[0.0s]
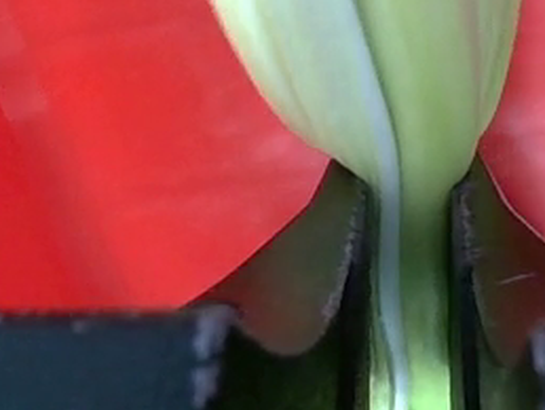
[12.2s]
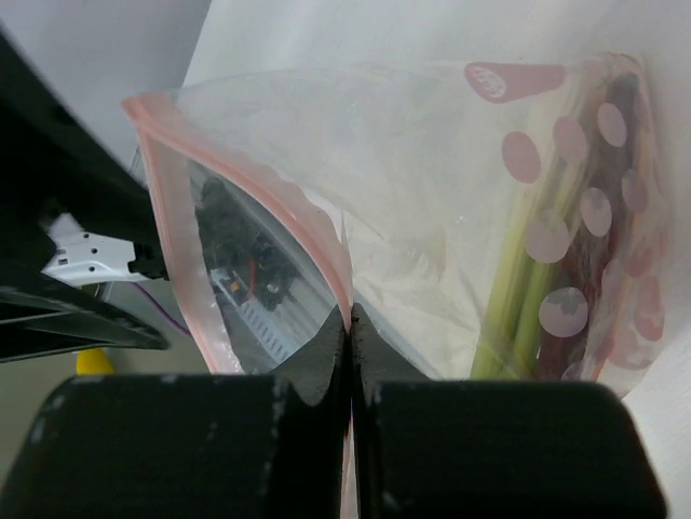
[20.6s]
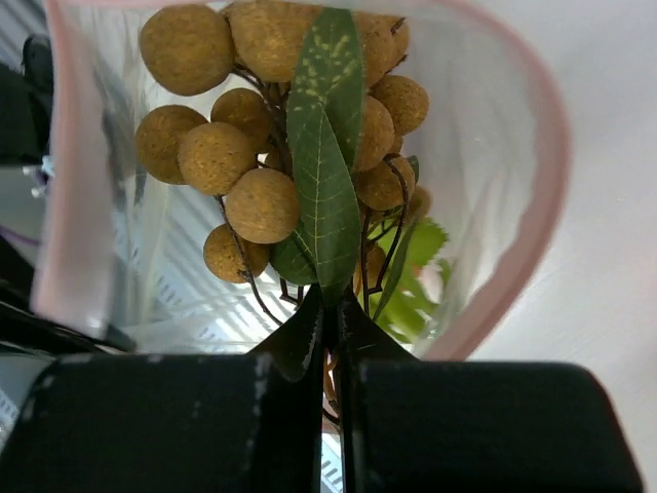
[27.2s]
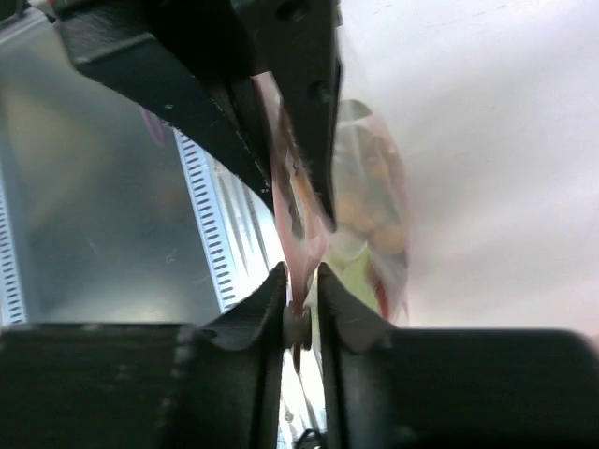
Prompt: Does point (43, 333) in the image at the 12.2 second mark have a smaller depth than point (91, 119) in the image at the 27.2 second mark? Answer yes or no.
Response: yes

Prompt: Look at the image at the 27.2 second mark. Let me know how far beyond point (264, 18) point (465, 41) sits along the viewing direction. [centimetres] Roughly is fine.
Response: 38 centimeters

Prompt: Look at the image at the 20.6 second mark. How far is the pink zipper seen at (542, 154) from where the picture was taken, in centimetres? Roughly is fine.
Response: 32 centimeters

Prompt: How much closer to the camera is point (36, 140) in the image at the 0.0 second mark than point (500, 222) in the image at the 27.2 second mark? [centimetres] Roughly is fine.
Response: 27 centimeters

